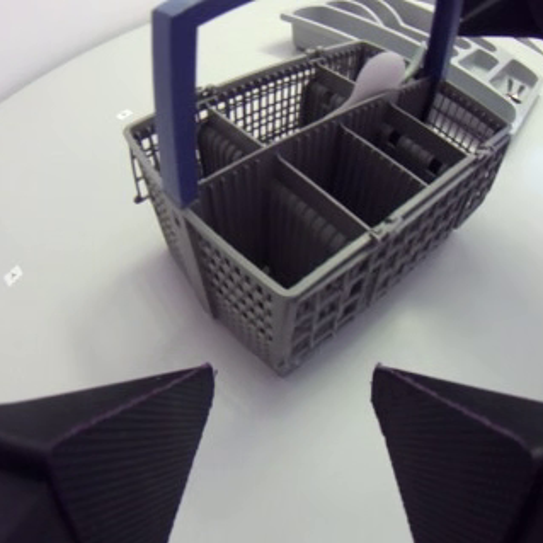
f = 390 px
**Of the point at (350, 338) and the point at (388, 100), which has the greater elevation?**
point at (388, 100)

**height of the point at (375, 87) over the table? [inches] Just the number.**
4.3

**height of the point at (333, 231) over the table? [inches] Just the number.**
3.0

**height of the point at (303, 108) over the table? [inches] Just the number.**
2.5

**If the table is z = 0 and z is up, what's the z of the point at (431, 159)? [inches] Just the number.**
3.0

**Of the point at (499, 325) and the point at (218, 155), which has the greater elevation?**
point at (218, 155)

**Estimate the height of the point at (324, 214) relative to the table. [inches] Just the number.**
3.2

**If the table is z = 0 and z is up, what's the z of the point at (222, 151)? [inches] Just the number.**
3.1

